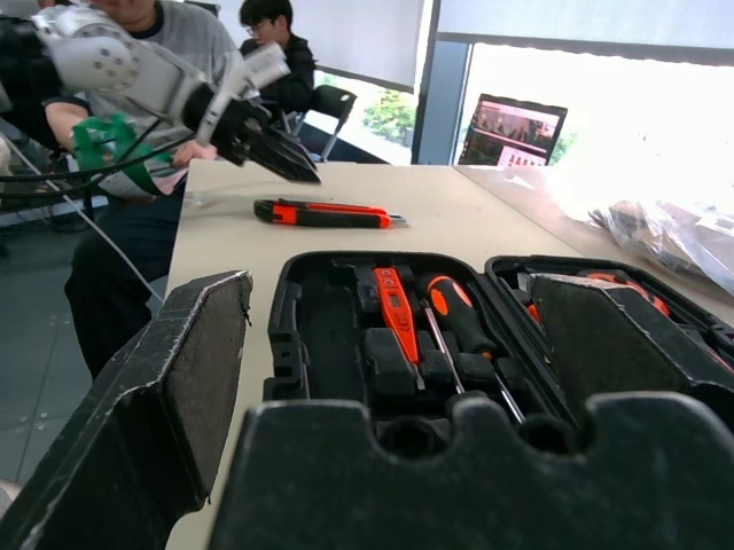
How much is the distance from the slim all-orange tester at pixel (396, 313) to the spot at (664, 337)?

22.6 centimetres

Depth reading at the spot at (410, 358)?

25.3 centimetres

What's the camera-distance offset of the slim all-orange tester at pixel (396, 313) beyond the spot at (664, 337)?

22.5 centimetres

Say the depth of the spot at (497, 140).

113.5 centimetres

